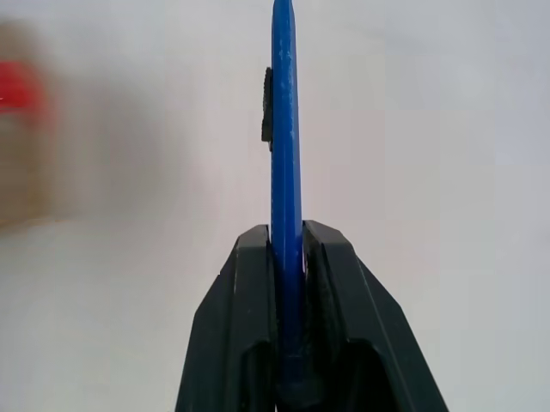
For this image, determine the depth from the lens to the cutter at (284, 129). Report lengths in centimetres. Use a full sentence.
Relative to the camera, the cutter at (284, 129) sits at a depth of 9.2 cm.
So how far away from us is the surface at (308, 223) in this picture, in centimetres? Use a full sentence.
From the lens, the surface at (308, 223) is about 9.0 cm away.
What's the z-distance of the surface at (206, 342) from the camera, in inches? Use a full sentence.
From the viewpoint of this photo, the surface at (206, 342) is 2.3 in away.
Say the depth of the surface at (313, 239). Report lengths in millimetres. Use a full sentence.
The surface at (313, 239) sits 79 mm from the camera.
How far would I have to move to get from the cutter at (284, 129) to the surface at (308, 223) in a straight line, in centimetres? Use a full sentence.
Going straight from the cutter at (284, 129) to the surface at (308, 223) covers 2.6 cm.
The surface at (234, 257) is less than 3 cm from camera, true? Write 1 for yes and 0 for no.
0
